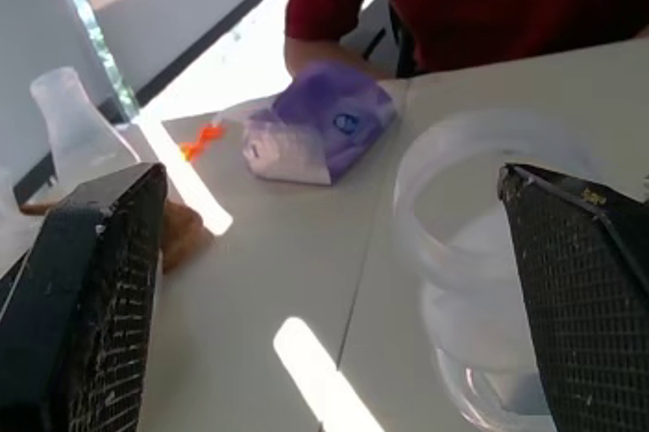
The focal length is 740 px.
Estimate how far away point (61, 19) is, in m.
1.117
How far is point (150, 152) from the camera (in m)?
0.811
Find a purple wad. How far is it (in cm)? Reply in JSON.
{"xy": [333, 109], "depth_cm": 67.0}
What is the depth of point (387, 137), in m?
0.680
